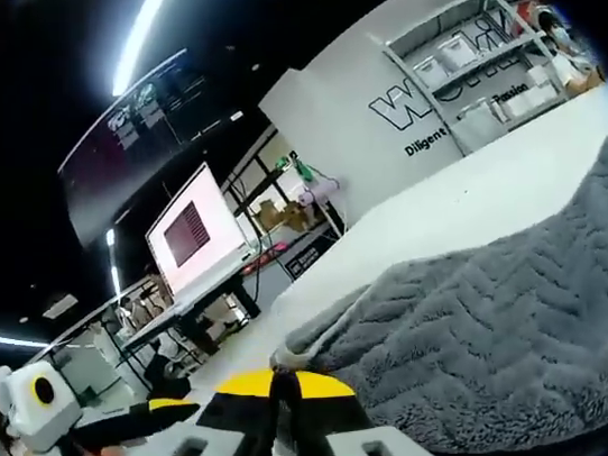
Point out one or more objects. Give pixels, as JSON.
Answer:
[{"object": "towel", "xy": [508, 317]}]

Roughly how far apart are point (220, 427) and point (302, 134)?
3.078 m

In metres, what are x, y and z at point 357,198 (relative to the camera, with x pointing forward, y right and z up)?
(2.822, 0.649, 0.370)

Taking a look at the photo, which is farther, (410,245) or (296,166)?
(296,166)

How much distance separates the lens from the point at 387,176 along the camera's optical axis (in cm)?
257.2

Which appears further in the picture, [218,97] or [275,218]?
[275,218]

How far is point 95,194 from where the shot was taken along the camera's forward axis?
48.1 centimetres

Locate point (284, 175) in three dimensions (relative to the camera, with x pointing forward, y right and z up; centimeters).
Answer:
(388.8, -31.8, 87.8)

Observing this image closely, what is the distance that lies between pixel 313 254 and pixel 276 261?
1.618 ft

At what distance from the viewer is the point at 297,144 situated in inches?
115.30

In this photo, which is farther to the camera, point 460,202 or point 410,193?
point 410,193

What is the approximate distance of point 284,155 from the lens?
12.308 feet

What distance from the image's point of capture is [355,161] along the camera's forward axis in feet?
8.801

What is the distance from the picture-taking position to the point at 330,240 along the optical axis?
278.0cm

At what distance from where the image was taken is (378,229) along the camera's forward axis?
2.017 ft

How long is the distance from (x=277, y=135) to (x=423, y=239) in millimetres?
3716

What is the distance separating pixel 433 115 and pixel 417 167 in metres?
0.645

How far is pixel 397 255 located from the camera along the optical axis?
0.352m
